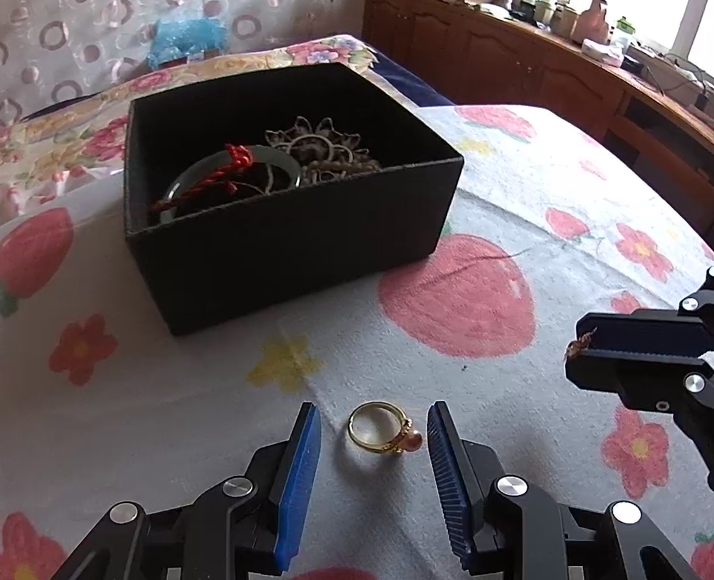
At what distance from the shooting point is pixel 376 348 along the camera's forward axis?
0.499 ft

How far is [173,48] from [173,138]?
178.7 cm

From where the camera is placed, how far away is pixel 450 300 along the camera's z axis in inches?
6.77

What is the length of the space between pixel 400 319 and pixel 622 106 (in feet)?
4.105

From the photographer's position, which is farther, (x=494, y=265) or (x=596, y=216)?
(x=596, y=216)

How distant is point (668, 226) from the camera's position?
24.9cm

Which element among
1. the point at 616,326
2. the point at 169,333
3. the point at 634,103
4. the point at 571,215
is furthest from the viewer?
the point at 634,103

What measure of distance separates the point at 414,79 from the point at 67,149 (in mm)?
1014

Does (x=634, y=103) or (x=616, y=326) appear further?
(x=634, y=103)

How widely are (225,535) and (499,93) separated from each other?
1.615 m

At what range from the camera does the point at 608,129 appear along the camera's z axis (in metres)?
0.986

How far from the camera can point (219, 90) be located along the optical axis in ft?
0.618

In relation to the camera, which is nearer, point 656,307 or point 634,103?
point 656,307

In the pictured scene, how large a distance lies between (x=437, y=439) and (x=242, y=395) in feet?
0.239

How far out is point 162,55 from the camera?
139.9cm

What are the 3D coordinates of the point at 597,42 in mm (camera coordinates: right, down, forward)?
(893, -972, 1045)

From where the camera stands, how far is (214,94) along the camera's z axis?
0.188 meters

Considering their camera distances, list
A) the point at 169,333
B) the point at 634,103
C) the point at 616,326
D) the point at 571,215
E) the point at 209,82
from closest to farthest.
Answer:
the point at 616,326
the point at 169,333
the point at 209,82
the point at 571,215
the point at 634,103

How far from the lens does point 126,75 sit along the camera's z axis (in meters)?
1.423

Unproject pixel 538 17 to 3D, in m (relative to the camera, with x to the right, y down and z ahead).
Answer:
(0.774, -1.231, 1.267)

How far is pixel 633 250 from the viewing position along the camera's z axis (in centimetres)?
21.8

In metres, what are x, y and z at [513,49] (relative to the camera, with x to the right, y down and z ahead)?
(0.570, -0.918, 1.169)

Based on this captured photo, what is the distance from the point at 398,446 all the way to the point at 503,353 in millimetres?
63
